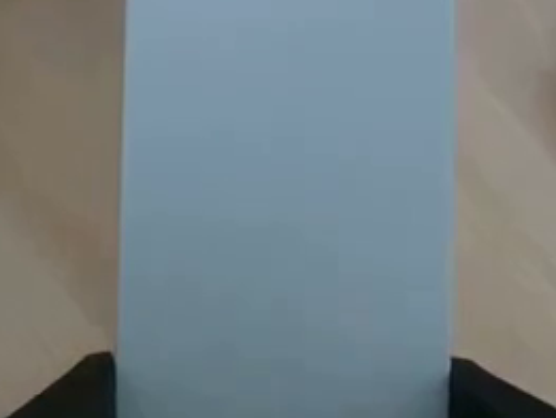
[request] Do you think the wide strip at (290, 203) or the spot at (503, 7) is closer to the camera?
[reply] The wide strip at (290, 203), I think.
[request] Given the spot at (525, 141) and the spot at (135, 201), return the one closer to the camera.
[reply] That's the spot at (135, 201).
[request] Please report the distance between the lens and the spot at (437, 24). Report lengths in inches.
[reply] Approximately 4.3 inches.
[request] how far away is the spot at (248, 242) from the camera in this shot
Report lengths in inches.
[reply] 4.0 inches from the camera.
